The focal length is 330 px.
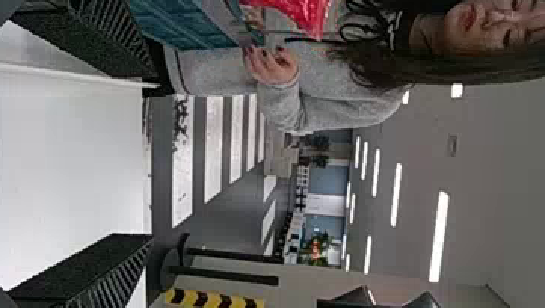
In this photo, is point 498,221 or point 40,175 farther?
point 498,221

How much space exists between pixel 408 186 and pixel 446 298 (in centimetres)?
322.3

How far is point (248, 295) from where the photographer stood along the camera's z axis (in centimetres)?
263.5

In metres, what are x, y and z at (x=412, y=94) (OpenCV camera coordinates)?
(2.501, -1.064, 5.851)

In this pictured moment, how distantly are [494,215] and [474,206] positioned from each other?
1.193 ft

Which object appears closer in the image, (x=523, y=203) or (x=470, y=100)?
(x=523, y=203)

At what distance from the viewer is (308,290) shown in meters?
2.738

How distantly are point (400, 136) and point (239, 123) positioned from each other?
3.611 metres

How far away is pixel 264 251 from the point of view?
7.824m

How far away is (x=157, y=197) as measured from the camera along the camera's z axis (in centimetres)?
235.7

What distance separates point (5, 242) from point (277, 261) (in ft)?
8.561

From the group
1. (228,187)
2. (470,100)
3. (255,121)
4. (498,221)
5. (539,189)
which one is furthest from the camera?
(255,121)

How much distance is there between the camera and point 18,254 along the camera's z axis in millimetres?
423

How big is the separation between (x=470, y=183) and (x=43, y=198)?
378.7 cm

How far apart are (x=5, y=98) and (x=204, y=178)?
2.957 meters

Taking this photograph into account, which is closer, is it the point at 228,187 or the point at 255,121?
the point at 228,187

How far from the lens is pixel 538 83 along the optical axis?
2456 mm

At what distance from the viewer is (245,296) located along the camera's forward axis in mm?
2621

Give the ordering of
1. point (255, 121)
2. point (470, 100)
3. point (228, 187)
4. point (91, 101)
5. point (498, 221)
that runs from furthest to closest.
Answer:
1. point (255, 121)
2. point (228, 187)
3. point (470, 100)
4. point (498, 221)
5. point (91, 101)

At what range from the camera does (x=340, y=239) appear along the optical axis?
48.098ft

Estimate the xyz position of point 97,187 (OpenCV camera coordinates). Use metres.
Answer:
(-0.307, 0.060, 0.569)

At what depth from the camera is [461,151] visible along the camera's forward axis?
12.046 feet

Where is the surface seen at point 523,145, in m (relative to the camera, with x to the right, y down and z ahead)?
(1.965, -0.065, 2.567)
